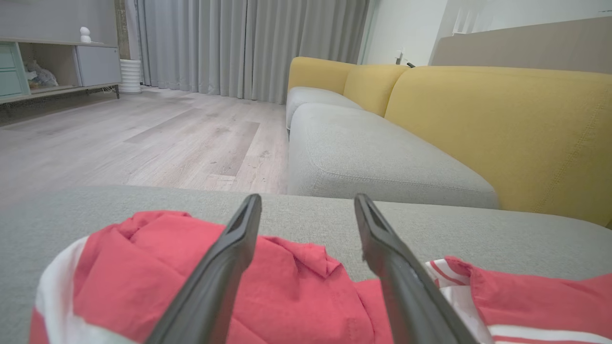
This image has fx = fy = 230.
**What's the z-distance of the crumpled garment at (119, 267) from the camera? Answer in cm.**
approx. 12cm

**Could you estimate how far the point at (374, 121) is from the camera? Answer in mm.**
approx. 1121mm

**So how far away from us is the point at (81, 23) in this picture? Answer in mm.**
approx. 2045mm

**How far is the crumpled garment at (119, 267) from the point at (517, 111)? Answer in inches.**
approx. 37in

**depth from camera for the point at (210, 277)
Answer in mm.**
approx. 64mm

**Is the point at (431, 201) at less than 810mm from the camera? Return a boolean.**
true

